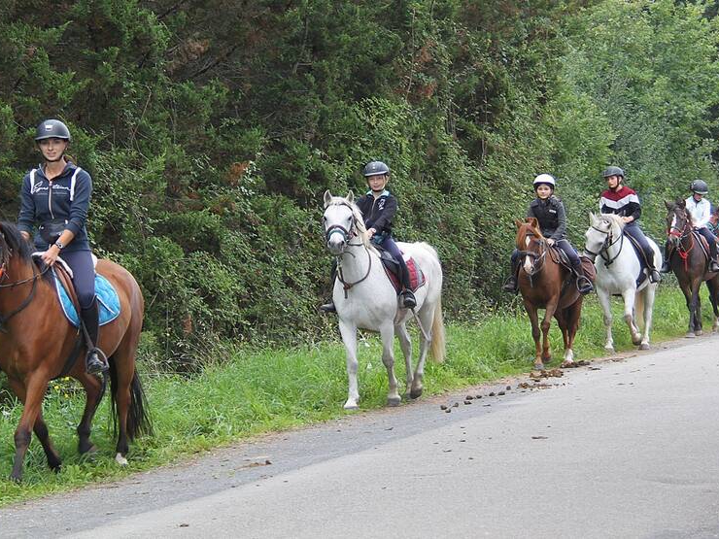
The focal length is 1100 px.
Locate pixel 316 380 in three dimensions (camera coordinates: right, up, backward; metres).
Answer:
(-0.50, -1.29, -12.88)

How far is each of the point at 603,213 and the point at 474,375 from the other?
5.50m

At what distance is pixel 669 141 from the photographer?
112 feet

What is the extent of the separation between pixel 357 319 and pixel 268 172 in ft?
19.2

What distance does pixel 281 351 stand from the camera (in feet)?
49.4

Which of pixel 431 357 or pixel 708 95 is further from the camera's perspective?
pixel 708 95

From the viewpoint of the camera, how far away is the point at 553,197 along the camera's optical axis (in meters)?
16.8

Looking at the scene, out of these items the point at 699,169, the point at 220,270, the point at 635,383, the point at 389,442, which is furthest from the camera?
the point at 699,169

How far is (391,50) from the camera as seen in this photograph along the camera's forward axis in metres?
19.8

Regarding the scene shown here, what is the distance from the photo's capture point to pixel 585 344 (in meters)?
18.8

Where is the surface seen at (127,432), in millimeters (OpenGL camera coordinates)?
(-2036, -1436, -9777)

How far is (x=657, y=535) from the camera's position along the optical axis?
5.78 metres

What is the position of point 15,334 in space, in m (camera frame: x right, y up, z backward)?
(-2.66, -0.50, -8.63)

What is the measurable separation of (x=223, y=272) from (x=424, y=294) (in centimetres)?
322

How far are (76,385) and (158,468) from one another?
415cm

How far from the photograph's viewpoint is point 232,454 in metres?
9.72

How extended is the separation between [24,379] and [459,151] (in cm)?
1483

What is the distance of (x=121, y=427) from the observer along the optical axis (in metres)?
9.58

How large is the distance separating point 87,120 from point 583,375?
7.25 m

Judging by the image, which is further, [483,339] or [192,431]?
[483,339]

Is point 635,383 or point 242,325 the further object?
point 242,325

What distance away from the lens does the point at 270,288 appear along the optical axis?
16.7 metres

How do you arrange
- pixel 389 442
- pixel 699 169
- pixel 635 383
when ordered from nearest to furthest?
pixel 389 442 < pixel 635 383 < pixel 699 169
